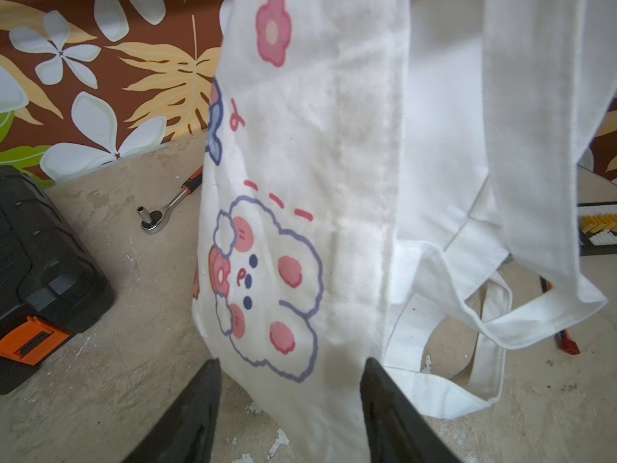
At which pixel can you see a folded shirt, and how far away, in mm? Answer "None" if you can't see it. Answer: None
Point to any straps. Answer "None" if you can't see it. Answer: 486,373
What is the true 3D distance from the point at 378,74 to the point at 388,125? Measure in mm. Number only. Answer: 15
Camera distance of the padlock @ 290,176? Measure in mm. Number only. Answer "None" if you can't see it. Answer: None
what is distance of the pouch @ 287,141 to the camera
Measure in mm. Number only. Answer "None" if you can't see it. Answer: 109
How far is the point at 394,424 from me, looking through this camera? Measure in mm. Number only. Answer: 70
